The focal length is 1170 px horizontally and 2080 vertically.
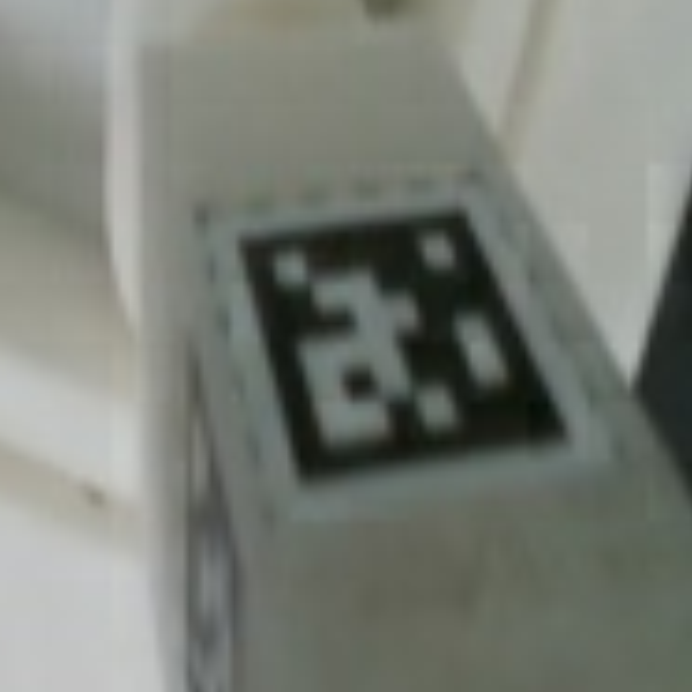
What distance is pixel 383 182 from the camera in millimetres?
103

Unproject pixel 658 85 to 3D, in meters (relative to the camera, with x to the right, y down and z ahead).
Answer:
(0.035, -0.017, 0.135)

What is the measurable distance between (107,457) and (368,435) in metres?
0.062

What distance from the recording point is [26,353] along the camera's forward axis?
0.133 metres

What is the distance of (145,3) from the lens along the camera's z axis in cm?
13.5

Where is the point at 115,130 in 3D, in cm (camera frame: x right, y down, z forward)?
(-2.6, -1.4, 13.1)

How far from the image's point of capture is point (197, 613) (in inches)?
3.31

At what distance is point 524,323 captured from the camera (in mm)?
92

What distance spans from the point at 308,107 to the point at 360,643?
44 millimetres

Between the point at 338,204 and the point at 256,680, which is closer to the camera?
the point at 256,680

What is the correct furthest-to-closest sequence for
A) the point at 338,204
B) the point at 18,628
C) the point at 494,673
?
the point at 18,628 > the point at 338,204 > the point at 494,673

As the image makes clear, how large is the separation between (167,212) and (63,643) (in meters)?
0.053

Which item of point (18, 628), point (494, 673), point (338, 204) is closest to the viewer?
point (494, 673)

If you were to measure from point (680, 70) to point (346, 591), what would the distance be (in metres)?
0.076

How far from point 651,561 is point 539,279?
0.022 m

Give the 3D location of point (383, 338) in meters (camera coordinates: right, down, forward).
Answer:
(0.003, 0.000, 0.090)

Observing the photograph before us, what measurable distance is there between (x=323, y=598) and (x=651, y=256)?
0.254ft

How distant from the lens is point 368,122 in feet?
0.355

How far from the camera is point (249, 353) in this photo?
0.286 feet

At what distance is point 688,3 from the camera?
133 mm

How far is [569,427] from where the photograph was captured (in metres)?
0.085

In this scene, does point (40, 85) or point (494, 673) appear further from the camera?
point (40, 85)
